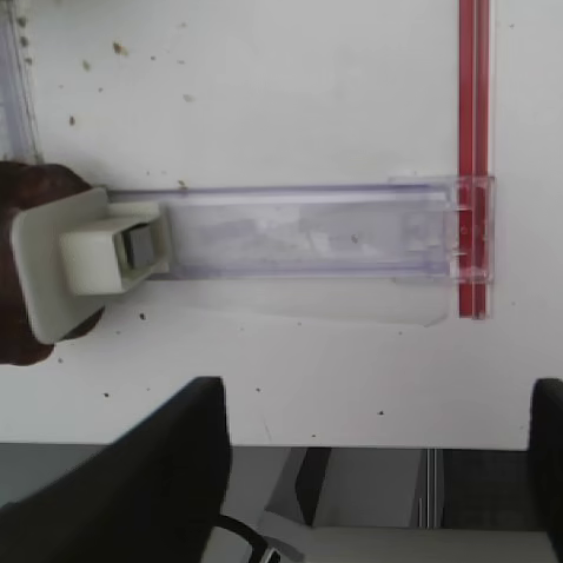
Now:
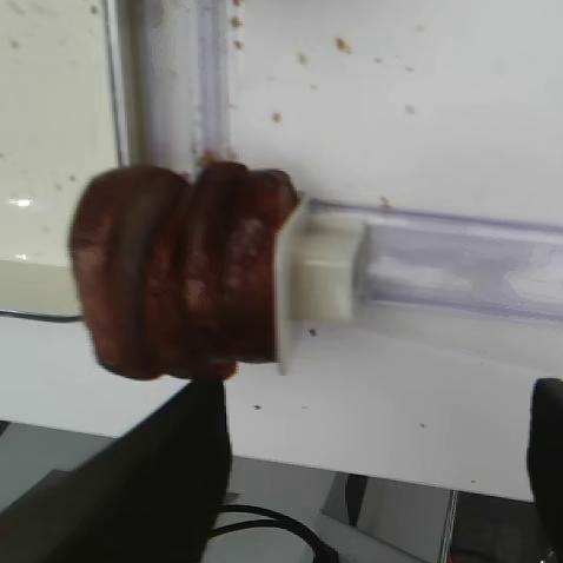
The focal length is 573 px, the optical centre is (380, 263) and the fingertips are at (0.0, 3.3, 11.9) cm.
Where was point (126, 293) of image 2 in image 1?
out of view
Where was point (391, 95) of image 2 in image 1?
[170, 88]
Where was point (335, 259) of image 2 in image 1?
[97, 235]
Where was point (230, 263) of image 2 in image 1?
out of view
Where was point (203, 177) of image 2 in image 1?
out of view
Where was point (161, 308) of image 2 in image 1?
out of view
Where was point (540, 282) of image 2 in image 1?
[331, 239]
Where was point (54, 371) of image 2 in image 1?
out of view
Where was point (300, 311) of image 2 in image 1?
[70, 287]
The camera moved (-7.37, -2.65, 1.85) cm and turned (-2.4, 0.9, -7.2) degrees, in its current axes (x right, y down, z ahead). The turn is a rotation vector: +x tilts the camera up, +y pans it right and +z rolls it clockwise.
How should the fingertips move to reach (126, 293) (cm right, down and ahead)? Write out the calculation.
Match in image 1: out of view, so can't triangulate
Depth by eye ≈ 14.2 cm
Right of the camera = (x - centre x) * depth / focal length = (126 - 380) * 14.2 / 573 = -6.3 cm
Down from the camera = (y - centre y) * depth / focal length = (293 - 263) * 14.2 / 573 = 0.7 cm
Offset = (right, down, depth) - fingertips = (-6.3, 0.7, 14.2) - (0.0, 3.3, 11.9) = (-6.3, -2.6, 2.3) cm
Between the fingers? no
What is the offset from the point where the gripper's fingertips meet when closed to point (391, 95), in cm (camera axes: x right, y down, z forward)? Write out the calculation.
Match in image 1: (170, 88)
Lens distortion: small
Corrected for the turn = (170, 88) rotated by (2.4, -0.9, 7.2) degrees = (182, 34)
Disparity in x = 182 - 391 = -209 px
Pixels from centre = 182 - 380 = -198 px
Depth = (focal length * move right - pixels from centre * move ahead) / disparity = (573 * (-7.37) - (-198) * 1.85) / (-209) = (-4223.01 - (-366.3)) / (-209) = -3856.71 / (-209) = 18.5 cm
Right of the camera = (x - centre x) * depth / focal length = (391 - 380) * 18.5 / 573 = 0.4 cm
Down from the camera = (y - centre y) * depth / focal length = (95 - 263) * 18.5 / 573 = -5.4 cm
Offset = (right, down, depth) - fingertips = (0.4, -5.4, 18.5) - (0.0, 3.3, 11.9) = (0.4, -8.7, 6.6) cm
Between the fingers? no
